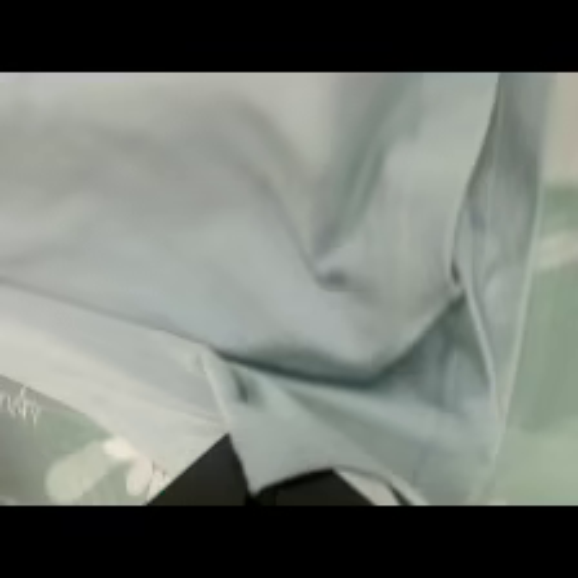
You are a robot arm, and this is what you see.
Seen from the camera, the spot at (241, 478) lies at a depth of 5.9 inches.
The camera sees the spot at (207, 486) at a depth of 5.5 inches.
In this image, the depth of the spot at (336, 488) is roughly 5.5 inches.
The Euclidean distance from the spot at (241, 478) to the spot at (207, 486) measures 0.5 inches.
